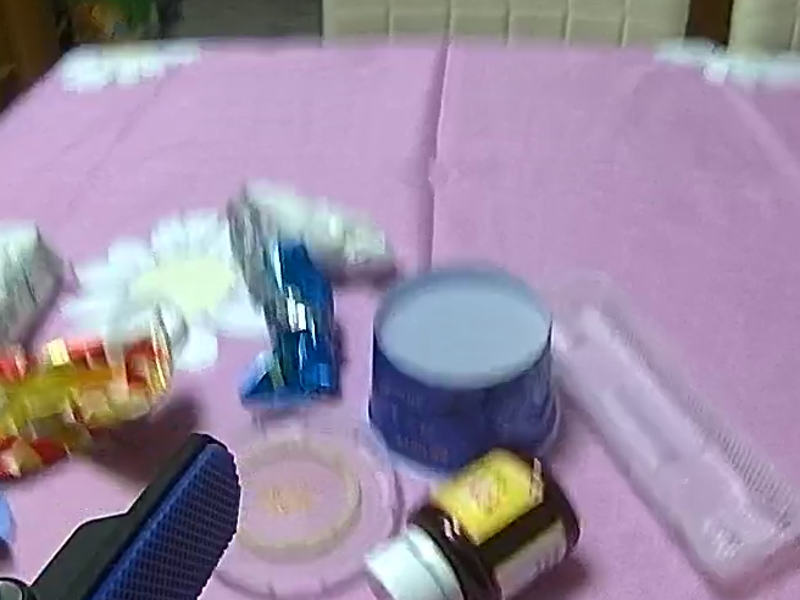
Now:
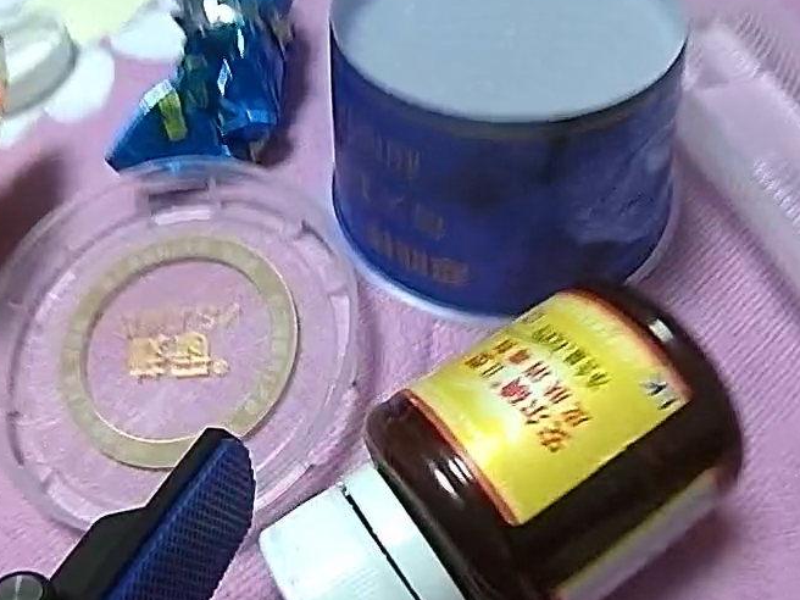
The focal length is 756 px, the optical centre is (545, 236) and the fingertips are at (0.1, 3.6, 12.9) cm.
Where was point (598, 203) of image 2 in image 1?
[510, 416]
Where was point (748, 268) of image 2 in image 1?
[598, 450]
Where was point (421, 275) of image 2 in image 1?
[424, 456]
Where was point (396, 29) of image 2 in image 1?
[406, 332]
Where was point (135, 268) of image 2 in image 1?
[259, 461]
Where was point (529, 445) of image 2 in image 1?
[480, 513]
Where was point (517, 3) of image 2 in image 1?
[466, 318]
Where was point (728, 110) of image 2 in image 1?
[587, 363]
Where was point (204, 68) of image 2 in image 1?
[288, 347]
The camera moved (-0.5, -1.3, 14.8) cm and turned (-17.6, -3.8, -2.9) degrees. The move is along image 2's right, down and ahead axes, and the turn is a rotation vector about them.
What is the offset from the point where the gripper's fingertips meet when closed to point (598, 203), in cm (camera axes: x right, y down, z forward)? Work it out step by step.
Match in image 1: (510, 416)
Lens distortion: small
With the camera's turn undone = (510, 416) rotated by (17.6, 3.8, 2.9) degrees = (558, 180)
Disparity in x = 558 − 598 = -40 px
Pixels from centre = 558 − 545 = 13 px
Depth = (focal length × move right − pixels from centre × move ahead) / disparity = (756 × (-0.5) − 13 × 14.8) / (-40) = (-378 − 192.4) / (-40) = -570.4 / (-40) = 14.3 cm
Right of the camera = (x − centre x) × depth / focal length = (598 − 545) × 14.3 / 756 = 1.0 cm
Down from the camera = (y − centre y) × depth / focal length = (203 − 236) × 14.3 / 756 = -0.6 cm
Offset = (right, down, depth) − fingertips = (1.0, -0.6, 14.3) − (0.1, 3.6, 12.9) = (0.9, -4.2, 1.4) cm
Between the fingers? no
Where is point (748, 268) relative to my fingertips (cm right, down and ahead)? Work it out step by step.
Match in image 1: (598, 450)
Lens distortion: small
With the camera's turn undone = (598, 450) rotated by (17.6, 3.8, 2.9) degrees = (641, 216)
Disparity in x = 641 − 748 = -107 px
Pixels from centre = 641 − 545 = 96 px
Depth = (focal length × move right − pixels from centre × move ahead) / disparity = (756 × (-0.5) − 96 × 14.8) / (-107) = (-378 − 1420.8) / (-107) = -1798.8 / (-107) = 16.8 cm
Right of the camera = (x − centre x) × depth / focal length = (748 − 545) × 16.8 / 756 = 4.5 cm
Down from the camera = (y − centre y) × depth / focal length = (268 − 236) × 16.8 / 756 = 0.7 cm
Offset = (right, down, depth) − fingertips = (4.5, 0.7, 16.8) − (0.1, 3.6, 12.9) = (4.4, -2.9, 3.9) cm
Between the fingers? no
